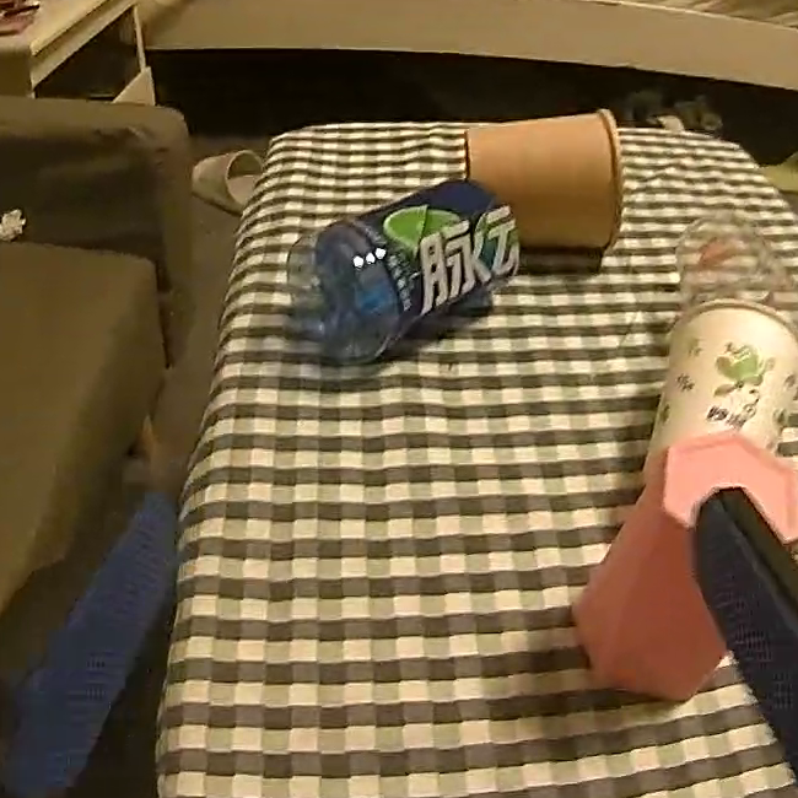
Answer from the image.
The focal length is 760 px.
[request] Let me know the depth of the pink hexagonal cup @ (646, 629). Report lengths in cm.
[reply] Roughly 23.4 centimeters
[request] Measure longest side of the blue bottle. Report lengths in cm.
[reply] Roughly 12.6 centimeters
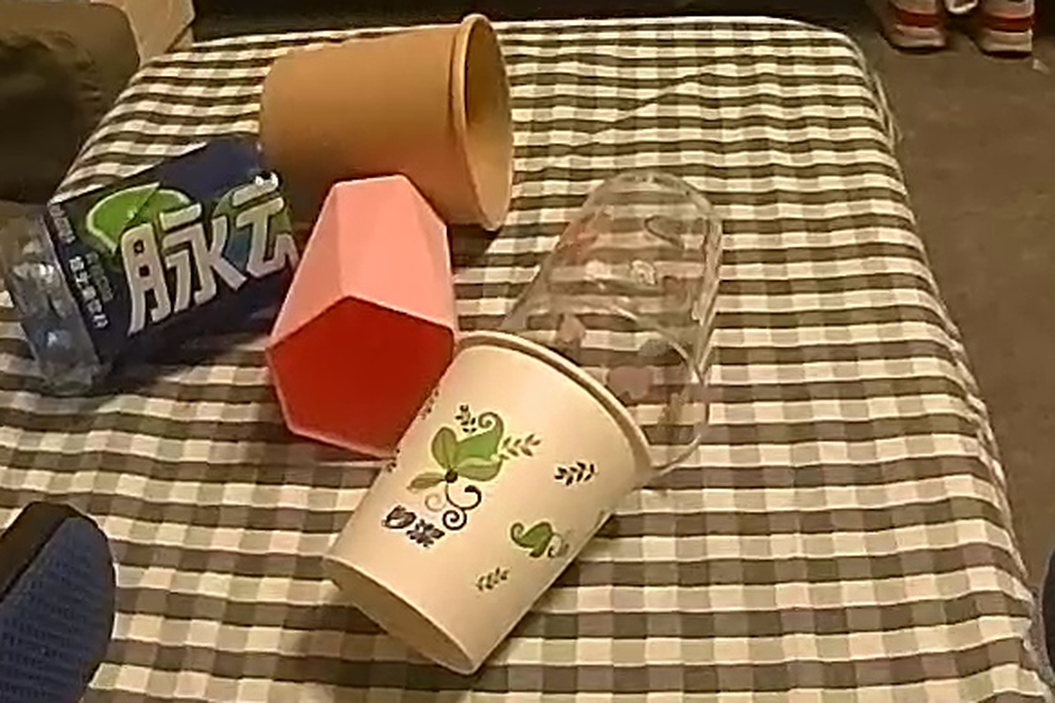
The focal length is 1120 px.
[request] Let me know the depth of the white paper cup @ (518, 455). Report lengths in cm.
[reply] Roughly 30.0 centimeters
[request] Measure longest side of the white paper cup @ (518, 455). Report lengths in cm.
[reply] Roughly 9.1 centimeters
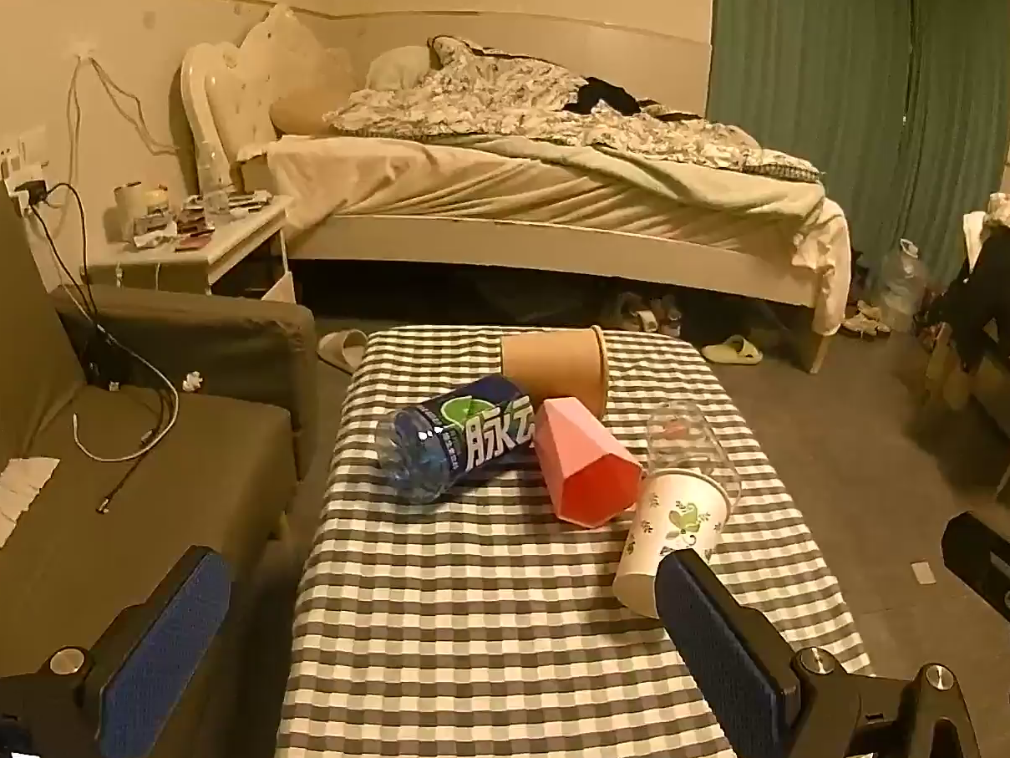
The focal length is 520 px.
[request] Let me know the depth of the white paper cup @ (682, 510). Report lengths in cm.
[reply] Roughly 29.7 centimeters
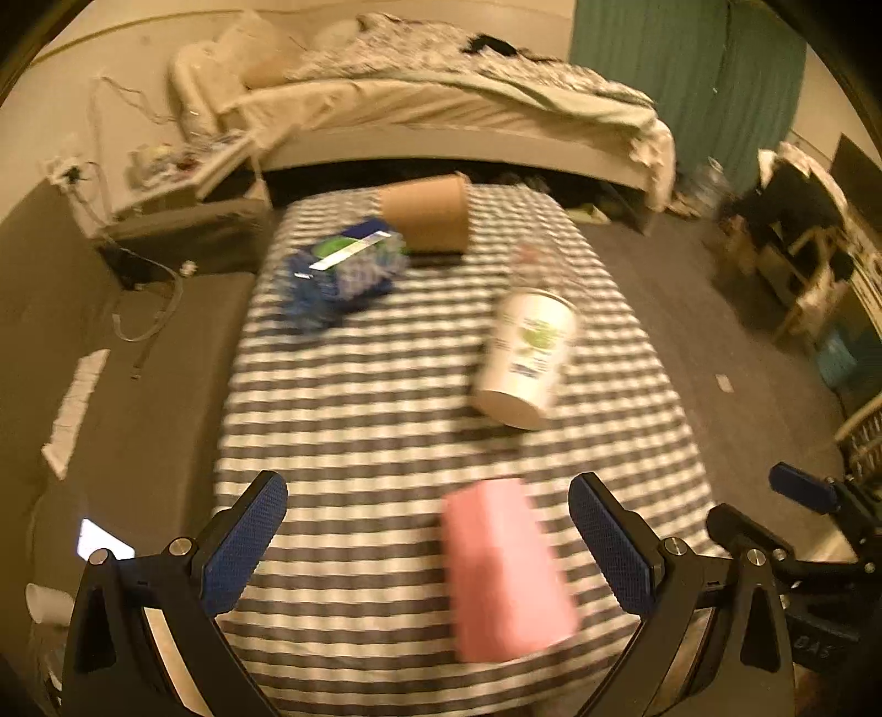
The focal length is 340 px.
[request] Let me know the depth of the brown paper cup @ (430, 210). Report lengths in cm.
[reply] Roughly 29.4 centimeters
